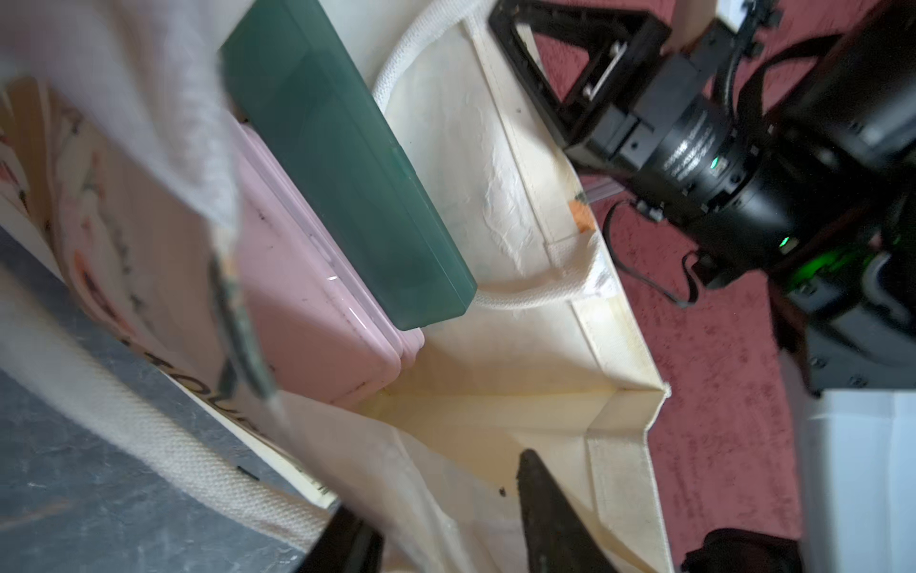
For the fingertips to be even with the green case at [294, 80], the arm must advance 121 millimeters.
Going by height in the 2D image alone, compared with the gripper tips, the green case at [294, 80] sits higher.
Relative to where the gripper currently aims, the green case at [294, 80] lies 79 millimeters left and 101 millimeters up.
